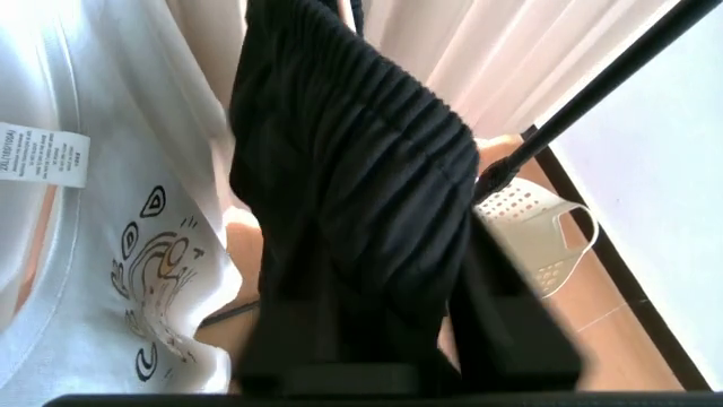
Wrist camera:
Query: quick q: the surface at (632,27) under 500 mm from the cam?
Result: no
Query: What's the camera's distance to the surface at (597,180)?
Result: around 1284 mm
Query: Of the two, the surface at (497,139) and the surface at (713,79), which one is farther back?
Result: the surface at (497,139)
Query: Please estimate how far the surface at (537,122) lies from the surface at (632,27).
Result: around 465 mm
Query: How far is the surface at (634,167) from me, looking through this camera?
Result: around 1162 mm
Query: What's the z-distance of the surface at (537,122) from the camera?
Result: around 1537 mm
